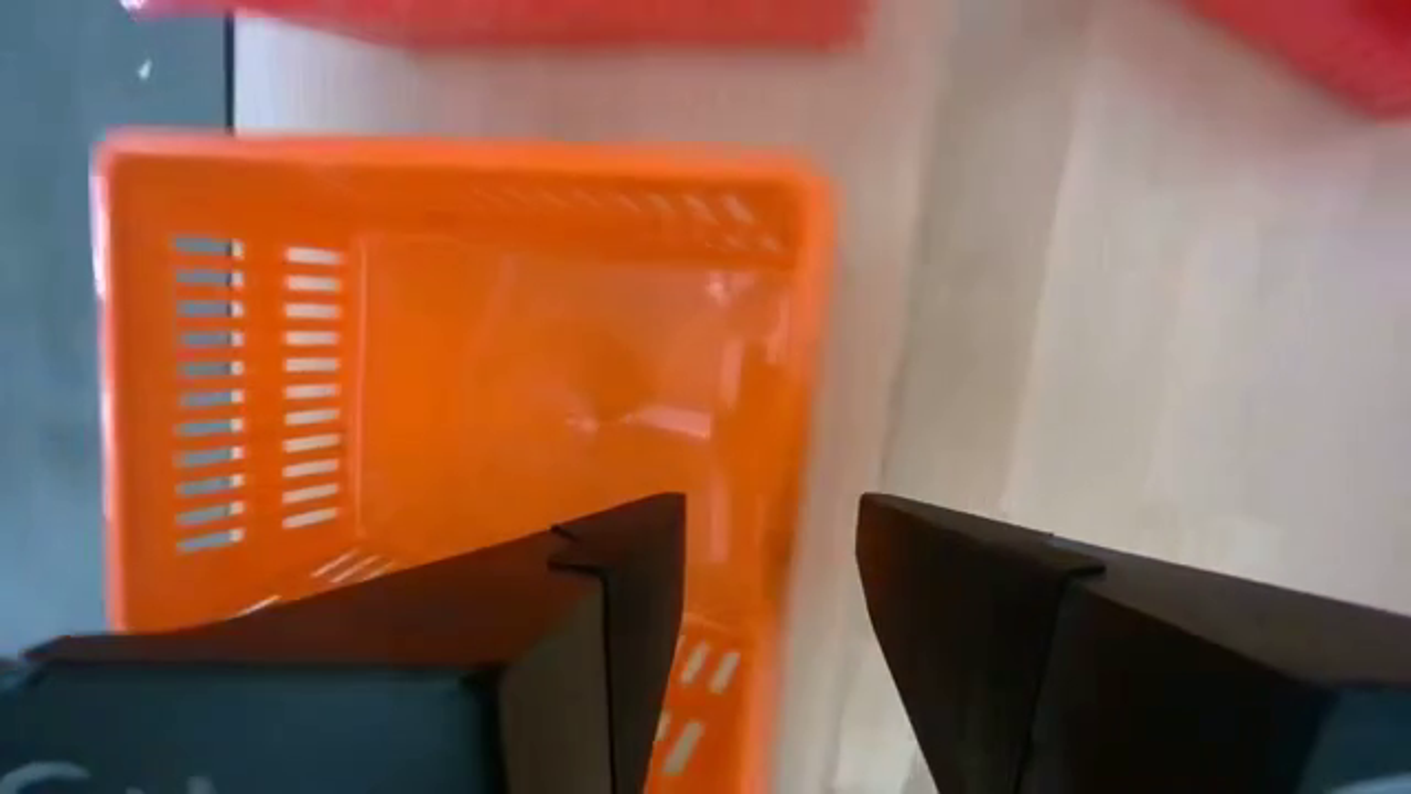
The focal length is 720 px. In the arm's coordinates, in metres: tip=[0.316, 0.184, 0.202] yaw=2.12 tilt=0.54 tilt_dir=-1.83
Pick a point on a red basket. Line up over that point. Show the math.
Red basket: pixel (1339, 36)
Going straight down, the gripper lands at: (924, 462)
Offset right in the picture ~ 0.130 m
Offset up in the picture ~ 0.135 m
Picture right, in the arm's axes = (cos(yaw), sin(yaw)) = (cos(2.12), sin(2.12)) = (-0.522, 0.853)
Picture up, in the arm's axes = (-sin(yaw), cos(yaw)) = (-0.853, -0.522)
Move = offset right * picture right + offset up * picture up = 0.130 * (-0.522, 0.853) + 0.135 * (-0.853, -0.522) = (-0.183, 0.040) m
Target = tip + move = (0.316, 0.184) + (-0.183, 0.040) = (0.133, 0.224) m
Distance to move = sqrt((-0.183)**2 + 0.040**2) = 0.187 m
Lined up to begin with (within 0.02 m)? 0.187 >= 0.02, so no
